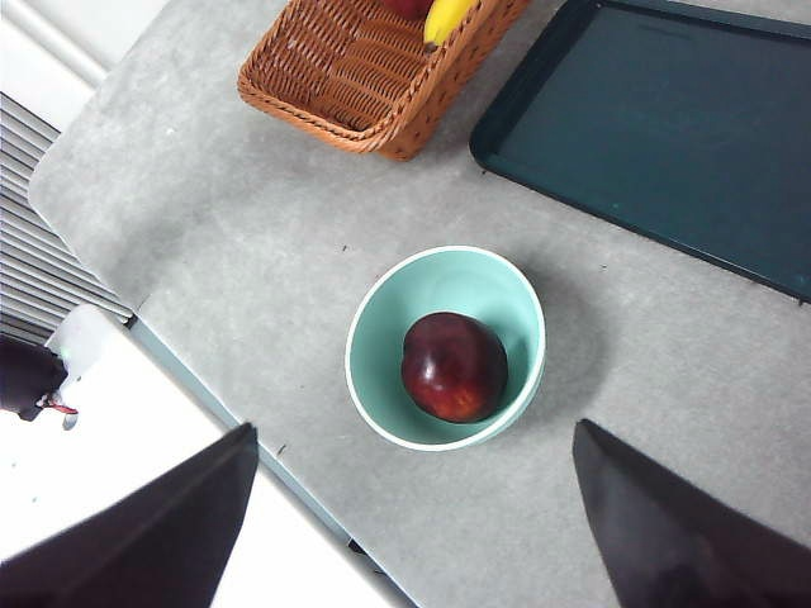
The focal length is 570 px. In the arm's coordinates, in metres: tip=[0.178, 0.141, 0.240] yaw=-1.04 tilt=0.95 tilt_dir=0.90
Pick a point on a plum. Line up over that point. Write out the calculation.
Plum: pixel (455, 365)
Where the gripper would land: (602, 541)
Gap right in the image ~ -0.054 m
Gap up in the image ~ 0.084 m
Image right, in the arm's axes = (cos(yaw), sin(yaw)) = (cos(-1.04), sin(-1.04)) = (0.506, -0.862)
Image up, in the arm's axes = (-sin(yaw), cos(yaw)) = (0.862, 0.506)
Move = gap right * image right + gap up * image up = -0.054 * (0.506, -0.862) + 0.084 * (0.862, 0.506) = (0.045, 0.089) m
New position = tip + move = (0.178, 0.141) + (0.045, 0.089) = (0.223, 0.230) m
Distance to move = sqrt(0.045**2 + 0.089**2) = 0.100 m
Lined up before moving (within 0.02 m)? 0.100 >= 0.02, so no
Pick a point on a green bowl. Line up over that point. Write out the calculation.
Green bowl: pixel (382, 318)
Where the gripper would land: (602, 541)
Gap right in the image ~ -0.108 m
Gap up in the image ~ 0.128 m
Image right, in the arm's axes = (cos(yaw), sin(yaw)) = (cos(-1.04), sin(-1.04)) = (0.506, -0.862)
Image up, in the arm's axes = (-sin(yaw), cos(yaw)) = (0.862, 0.506)
Move = gap right * image right + gap up * image up = -0.108 * (0.506, -0.862) + 0.128 * (0.862, 0.506) = (0.056, 0.158) m
New position = tip + move = (0.178, 0.141) + (0.056, 0.158) = (0.234, 0.299) m
Distance to move = sqrt(0.056**2 + 0.158**2) = 0.168 m
Lined up before moving (within 0.02 m)? 0.168 >= 0.02, so no
